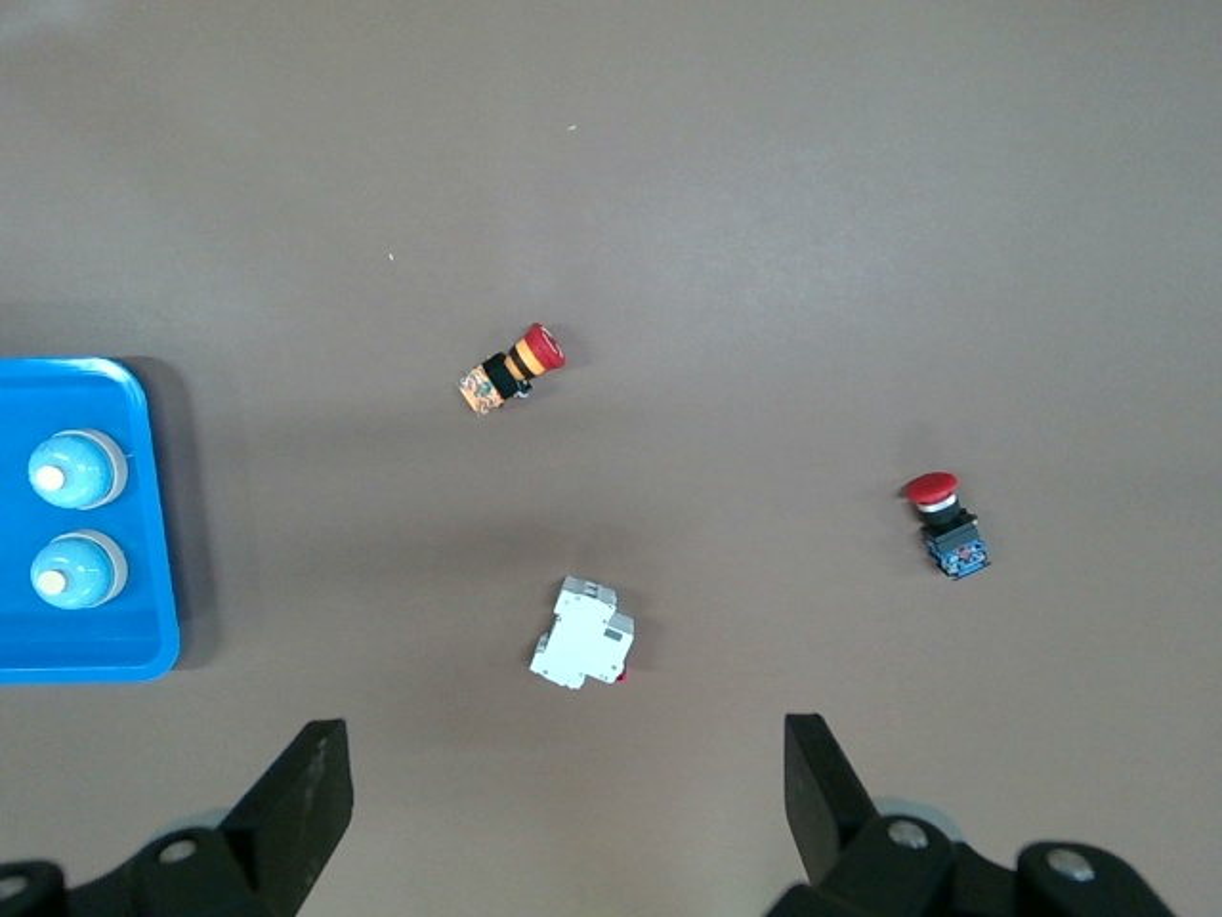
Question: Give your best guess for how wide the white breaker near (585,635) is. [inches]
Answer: Roughly 2.5 in

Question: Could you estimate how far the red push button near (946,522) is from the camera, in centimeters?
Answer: Roughly 56.2 cm

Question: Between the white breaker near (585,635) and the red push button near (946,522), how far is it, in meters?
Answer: Roughly 0.290 m

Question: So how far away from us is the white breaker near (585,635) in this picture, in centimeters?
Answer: Roughly 57.5 cm

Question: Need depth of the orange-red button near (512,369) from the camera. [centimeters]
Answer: Roughly 54.9 cm

